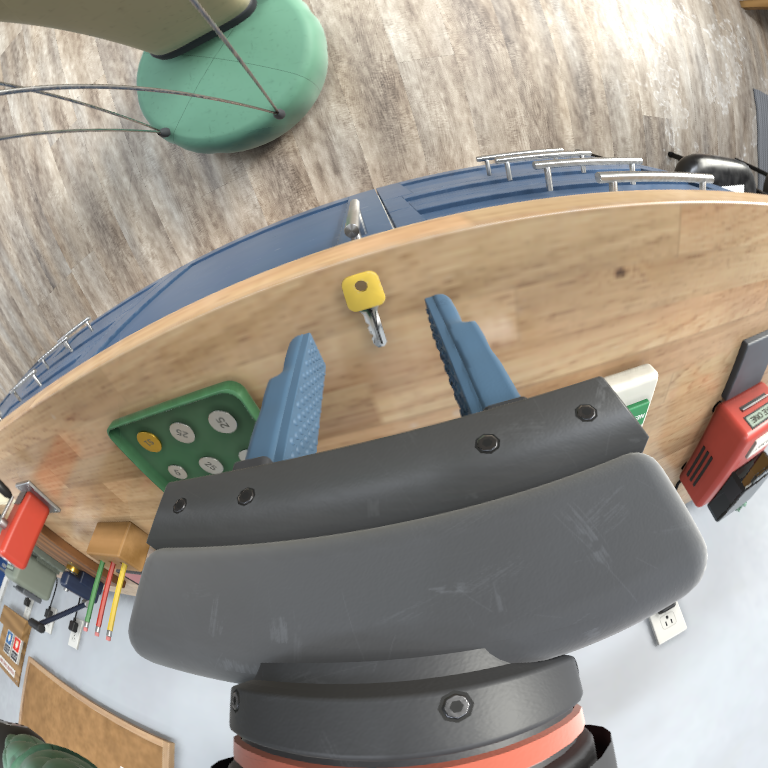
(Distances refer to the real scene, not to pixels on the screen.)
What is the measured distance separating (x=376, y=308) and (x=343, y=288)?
2.3 cm

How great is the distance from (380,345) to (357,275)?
0.049m

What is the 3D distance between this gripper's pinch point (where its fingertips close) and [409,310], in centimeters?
5.8

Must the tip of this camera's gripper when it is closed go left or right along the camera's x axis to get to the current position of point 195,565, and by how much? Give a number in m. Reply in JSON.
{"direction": "left", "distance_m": 0.032}

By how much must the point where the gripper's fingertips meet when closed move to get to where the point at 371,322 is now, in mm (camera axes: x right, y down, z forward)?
(-2, -14, 51)

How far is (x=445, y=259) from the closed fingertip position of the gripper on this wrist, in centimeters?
7.0

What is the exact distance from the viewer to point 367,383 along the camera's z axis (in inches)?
9.18

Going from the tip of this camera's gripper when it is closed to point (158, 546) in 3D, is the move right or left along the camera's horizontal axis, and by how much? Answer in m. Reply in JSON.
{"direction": "left", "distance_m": 0.048}

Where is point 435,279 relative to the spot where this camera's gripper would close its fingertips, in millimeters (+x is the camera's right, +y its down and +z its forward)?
(35, -38, 38)

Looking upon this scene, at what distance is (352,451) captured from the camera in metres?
0.068

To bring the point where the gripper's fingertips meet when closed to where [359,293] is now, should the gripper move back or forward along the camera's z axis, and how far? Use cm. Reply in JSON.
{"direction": "forward", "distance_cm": 3.9}

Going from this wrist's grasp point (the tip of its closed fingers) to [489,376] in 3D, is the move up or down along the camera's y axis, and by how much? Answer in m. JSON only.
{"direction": "down", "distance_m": 0.021}

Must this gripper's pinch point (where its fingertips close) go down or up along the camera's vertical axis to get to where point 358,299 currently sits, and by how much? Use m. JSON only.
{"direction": "up", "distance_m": 0.026}

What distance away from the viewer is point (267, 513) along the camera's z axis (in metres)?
0.061

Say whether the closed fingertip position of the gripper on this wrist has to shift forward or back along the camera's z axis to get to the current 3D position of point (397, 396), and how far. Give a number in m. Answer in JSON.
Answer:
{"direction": "forward", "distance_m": 0.091}

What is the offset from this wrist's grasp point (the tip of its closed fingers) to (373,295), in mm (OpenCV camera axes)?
(-1, -28, 40)

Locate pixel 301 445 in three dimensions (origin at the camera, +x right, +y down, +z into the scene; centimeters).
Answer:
(-2.6, 2.0, 10.5)

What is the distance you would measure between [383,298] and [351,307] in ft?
0.064

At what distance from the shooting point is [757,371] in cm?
24.7

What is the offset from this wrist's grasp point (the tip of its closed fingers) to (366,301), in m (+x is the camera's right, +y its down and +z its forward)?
(-0.005, -0.025, 0.042)
